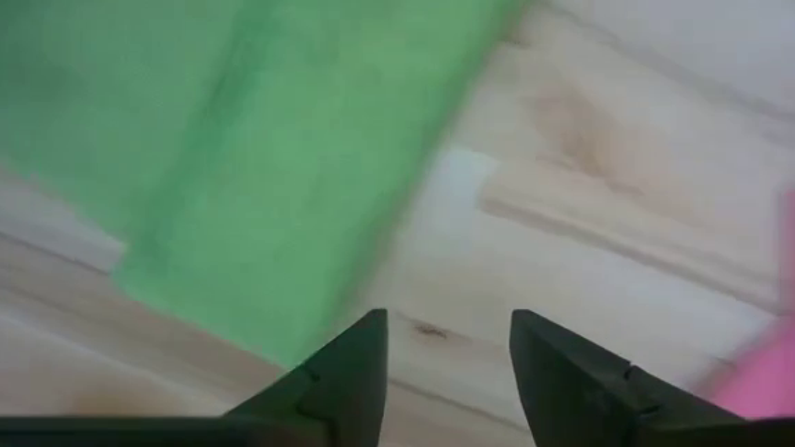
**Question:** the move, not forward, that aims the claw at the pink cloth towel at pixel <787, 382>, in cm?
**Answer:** right: 13.3 cm and down: 5.1 cm

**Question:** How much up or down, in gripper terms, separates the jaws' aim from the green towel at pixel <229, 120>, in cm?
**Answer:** up: 4.1 cm

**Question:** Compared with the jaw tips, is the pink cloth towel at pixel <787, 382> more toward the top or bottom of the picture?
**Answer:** bottom

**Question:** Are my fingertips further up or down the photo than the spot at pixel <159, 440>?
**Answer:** up

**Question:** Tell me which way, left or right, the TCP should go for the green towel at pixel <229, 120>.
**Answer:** left

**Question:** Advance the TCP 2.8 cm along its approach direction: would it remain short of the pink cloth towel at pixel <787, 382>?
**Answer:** yes

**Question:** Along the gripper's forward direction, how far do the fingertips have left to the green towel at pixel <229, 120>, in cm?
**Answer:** 9.1 cm

